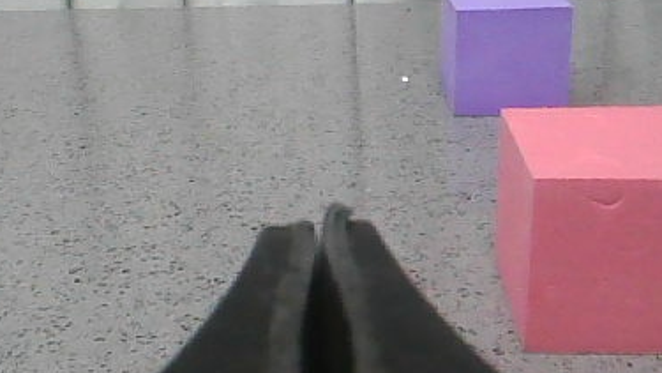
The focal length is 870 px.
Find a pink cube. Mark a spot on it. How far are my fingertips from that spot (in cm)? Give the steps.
Where the fingertips would meet: pixel (312, 330), depth ≈ 11.6 cm
Pink cube: pixel (618, 198), depth ≈ 25.7 cm
Ahead = object depth - fingertip depth = 25.7 - 11.6 = 14.1 cm
Right of the fingertips ≈ 9.0 cm
Down from the fingertips ≈ 0.1 cm
Distance = sqrt(ahead^2 + right^2 + down^2) = sqrt(14.1^2 + 9.0^2 + 0.1^2) = 16.7 cm
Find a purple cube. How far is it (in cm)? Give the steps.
Position in the image: (504, 34)
Opposite edges: (442, 49), (569, 49)
Apparent size = 569 - 442 = 127 px
Real size ≈ 6.6 cm
Distance from the camera = focal length * real size / apparent size = 870 * 6.6 / 127 = 45.2 cm
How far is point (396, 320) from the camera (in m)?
0.087
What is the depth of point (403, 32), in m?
0.635
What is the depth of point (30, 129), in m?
0.474
